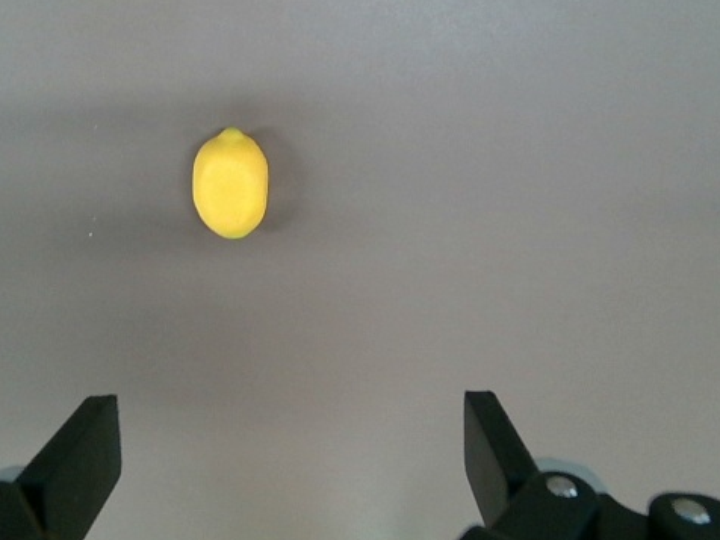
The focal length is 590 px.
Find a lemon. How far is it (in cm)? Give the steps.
Pixel: (230, 171)
Opposite edges: (229, 127), (229, 238)
Span in the image = 238 − 127 = 111 px
Physical span ≈ 9.1 cm
Depth = focal length × physical span ÷ span in the image = 590 × 9.1 ÷ 111 = 48.4 cm
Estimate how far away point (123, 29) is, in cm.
48.3
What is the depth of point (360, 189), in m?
0.516
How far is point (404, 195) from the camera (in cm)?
51.8
